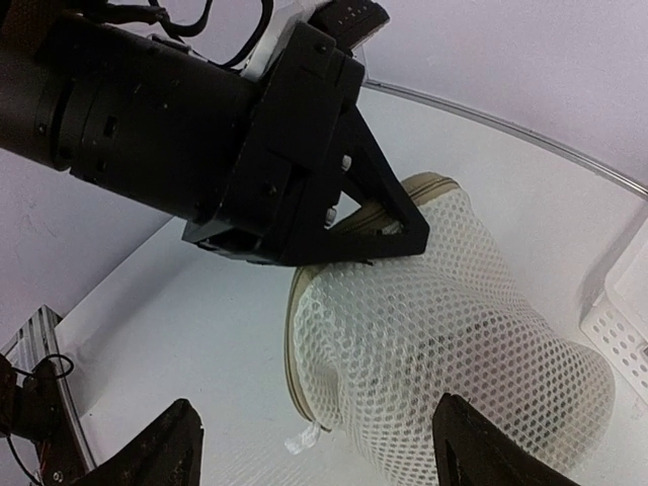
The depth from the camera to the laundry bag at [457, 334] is 0.131m.
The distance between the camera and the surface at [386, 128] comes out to 0.523m.
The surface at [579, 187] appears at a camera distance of 0.357m.
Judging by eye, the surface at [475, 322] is 0.133m from the camera.
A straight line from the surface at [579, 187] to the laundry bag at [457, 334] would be 0.377m long.
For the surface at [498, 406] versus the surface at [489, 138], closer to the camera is the surface at [498, 406].
